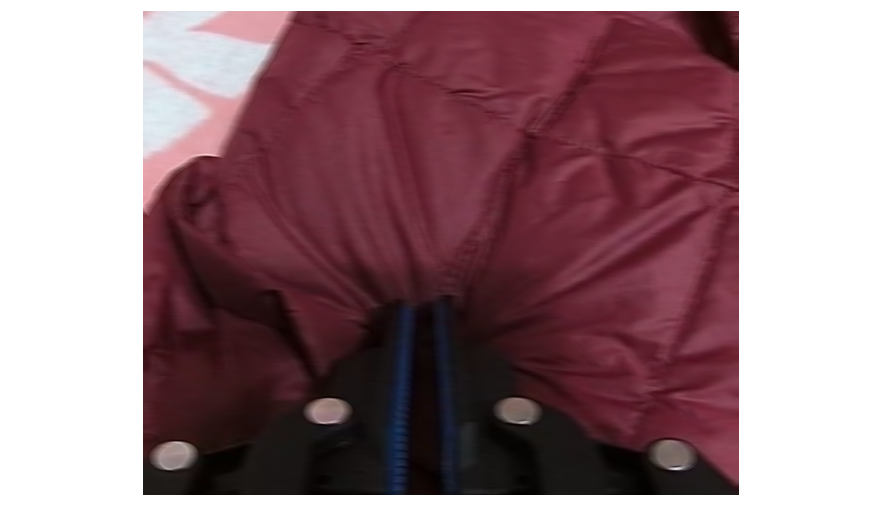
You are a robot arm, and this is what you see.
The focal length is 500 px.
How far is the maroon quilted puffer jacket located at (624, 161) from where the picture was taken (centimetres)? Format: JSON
{"estimate_cm": 12.9}
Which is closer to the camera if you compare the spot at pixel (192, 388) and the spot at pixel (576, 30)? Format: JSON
{"estimate": "spot at pixel (192, 388)"}
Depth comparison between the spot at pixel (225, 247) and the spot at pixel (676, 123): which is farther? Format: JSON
{"estimate": "spot at pixel (676, 123)"}
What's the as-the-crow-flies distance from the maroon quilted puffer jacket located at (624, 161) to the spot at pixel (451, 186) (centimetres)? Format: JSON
{"estimate_cm": 4.8}
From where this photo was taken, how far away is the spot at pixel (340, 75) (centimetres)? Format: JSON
{"estimate_cm": 13.3}
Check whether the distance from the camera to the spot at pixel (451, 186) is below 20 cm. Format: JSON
{"estimate": true}
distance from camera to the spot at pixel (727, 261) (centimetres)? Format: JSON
{"estimate_cm": 11.3}
